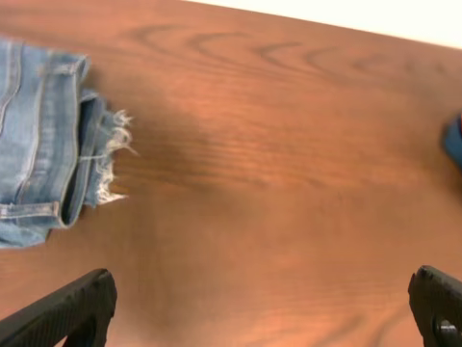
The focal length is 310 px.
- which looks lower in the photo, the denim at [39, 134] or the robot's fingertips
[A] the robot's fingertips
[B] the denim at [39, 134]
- A
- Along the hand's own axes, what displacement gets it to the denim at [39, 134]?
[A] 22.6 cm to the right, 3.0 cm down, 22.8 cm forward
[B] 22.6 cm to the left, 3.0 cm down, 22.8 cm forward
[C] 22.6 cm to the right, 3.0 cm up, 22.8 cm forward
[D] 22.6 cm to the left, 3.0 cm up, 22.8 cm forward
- B
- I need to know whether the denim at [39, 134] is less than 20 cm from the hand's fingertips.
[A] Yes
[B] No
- B
